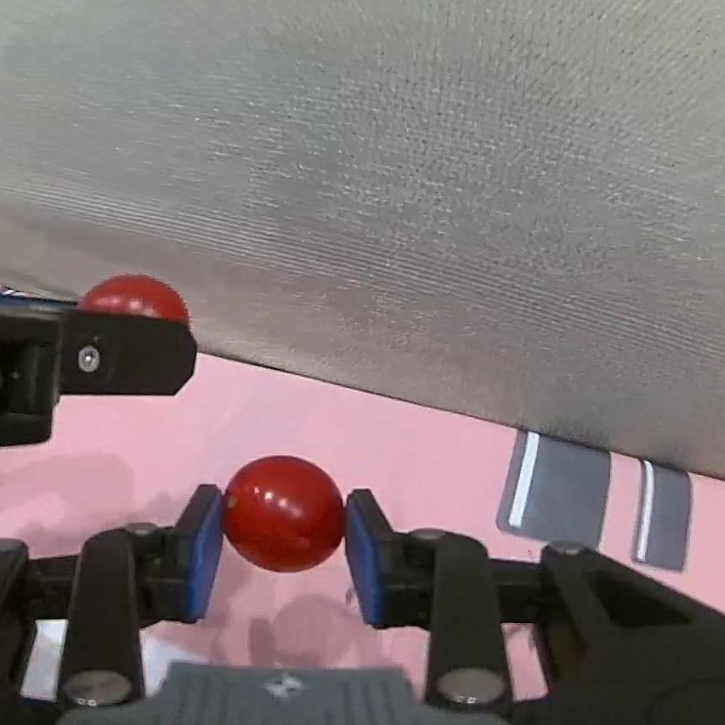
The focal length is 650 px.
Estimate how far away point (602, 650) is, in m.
0.059
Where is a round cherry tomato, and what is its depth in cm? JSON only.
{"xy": [284, 513], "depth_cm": 14.4}
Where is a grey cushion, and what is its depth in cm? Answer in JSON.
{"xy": [424, 78], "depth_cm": 20.4}
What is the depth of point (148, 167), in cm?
27.3
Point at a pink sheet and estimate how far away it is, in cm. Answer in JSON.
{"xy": [381, 426], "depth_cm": 27.2}
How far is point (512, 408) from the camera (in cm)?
26.0
